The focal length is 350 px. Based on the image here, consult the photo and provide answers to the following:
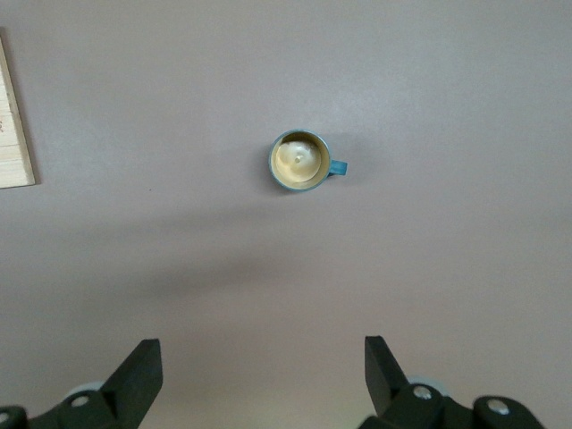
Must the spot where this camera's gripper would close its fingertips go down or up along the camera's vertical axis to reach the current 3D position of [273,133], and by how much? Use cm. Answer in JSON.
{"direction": "up", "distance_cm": 18.9}

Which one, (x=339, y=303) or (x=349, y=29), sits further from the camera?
(x=339, y=303)

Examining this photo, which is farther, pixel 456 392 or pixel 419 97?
pixel 456 392

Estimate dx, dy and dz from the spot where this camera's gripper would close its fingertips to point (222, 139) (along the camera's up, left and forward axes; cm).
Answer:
(17.9, 9.3, 38.0)

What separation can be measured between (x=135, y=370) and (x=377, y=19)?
55.5cm

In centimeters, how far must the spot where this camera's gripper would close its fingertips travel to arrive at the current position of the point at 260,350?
47.9

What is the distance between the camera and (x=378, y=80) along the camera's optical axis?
0.527 meters

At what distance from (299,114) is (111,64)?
0.298 metres

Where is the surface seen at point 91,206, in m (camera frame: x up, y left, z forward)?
(0.015, 0.322, 0.563)

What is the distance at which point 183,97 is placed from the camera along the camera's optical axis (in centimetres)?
53.3

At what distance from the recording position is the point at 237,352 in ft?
1.995

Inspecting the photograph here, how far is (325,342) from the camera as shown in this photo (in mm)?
604

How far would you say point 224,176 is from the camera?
554mm

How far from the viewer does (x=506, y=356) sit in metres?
0.607

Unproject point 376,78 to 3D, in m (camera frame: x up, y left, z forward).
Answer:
(0.211, -0.135, 0.527)

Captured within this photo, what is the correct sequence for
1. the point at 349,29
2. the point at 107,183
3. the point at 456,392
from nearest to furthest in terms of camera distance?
the point at 349,29
the point at 107,183
the point at 456,392

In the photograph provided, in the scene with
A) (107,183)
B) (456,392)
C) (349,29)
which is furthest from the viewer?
(456,392)

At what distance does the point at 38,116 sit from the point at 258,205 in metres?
0.371

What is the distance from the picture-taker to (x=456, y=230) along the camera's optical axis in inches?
22.34

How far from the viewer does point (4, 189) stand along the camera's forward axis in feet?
1.815

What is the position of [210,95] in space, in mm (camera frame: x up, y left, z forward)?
(186, 120, 532)

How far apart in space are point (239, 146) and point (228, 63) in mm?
124

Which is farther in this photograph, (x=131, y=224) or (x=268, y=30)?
(x=131, y=224)

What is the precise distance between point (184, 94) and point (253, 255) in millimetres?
277

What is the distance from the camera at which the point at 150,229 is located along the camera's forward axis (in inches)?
22.41

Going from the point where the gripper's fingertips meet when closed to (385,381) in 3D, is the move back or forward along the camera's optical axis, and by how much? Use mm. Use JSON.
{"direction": "back", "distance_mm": 47}

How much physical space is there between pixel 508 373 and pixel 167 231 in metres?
0.649
